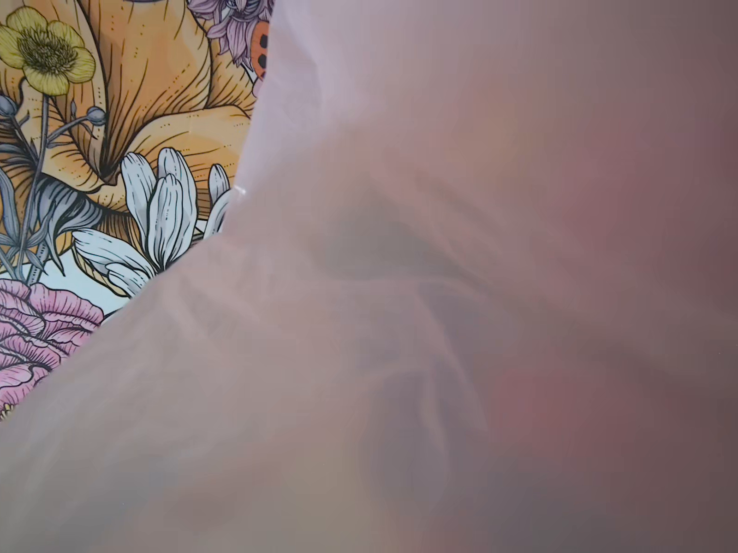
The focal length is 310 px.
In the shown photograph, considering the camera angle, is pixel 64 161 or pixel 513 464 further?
pixel 64 161

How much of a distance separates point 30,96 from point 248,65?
0.649 feet

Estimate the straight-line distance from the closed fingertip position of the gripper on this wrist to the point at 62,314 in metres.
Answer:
0.377

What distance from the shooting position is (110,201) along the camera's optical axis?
0.966 feet

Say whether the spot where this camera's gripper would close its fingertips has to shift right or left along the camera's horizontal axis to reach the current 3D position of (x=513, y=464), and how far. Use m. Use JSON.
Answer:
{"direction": "right", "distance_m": 0.076}

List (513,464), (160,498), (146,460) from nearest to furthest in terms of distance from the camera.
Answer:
(160,498)
(513,464)
(146,460)

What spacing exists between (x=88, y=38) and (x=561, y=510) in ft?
1.490

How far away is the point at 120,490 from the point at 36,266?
256mm

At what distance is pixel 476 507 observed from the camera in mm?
143

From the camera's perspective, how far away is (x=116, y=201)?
0.974ft

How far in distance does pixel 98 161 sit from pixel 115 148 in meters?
0.020

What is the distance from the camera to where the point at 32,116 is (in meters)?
0.250

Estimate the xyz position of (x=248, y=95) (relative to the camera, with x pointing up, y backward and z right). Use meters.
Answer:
(0.189, -0.342, -0.136)

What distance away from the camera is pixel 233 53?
12.76 inches

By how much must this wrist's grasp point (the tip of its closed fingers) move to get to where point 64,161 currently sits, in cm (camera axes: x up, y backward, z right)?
(15.9, -17.7, -27.8)

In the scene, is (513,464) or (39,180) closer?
(513,464)

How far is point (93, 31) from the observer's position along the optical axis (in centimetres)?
26.0

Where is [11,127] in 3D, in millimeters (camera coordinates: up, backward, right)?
(124, -244, -316)

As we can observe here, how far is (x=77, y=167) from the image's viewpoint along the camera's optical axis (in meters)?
0.274

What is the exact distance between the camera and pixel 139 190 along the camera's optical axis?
30.6cm

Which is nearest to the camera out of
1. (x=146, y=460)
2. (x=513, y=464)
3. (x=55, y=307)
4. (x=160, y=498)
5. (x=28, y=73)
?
(x=160, y=498)

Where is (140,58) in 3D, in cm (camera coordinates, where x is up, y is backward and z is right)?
(19.6, -28.3, -22.0)

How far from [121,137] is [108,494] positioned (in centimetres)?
29.8

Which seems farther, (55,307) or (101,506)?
(55,307)

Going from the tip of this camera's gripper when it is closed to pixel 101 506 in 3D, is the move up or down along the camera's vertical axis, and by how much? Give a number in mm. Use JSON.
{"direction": "down", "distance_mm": 68}

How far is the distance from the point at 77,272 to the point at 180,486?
0.275 m

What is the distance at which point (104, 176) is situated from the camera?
0.940ft
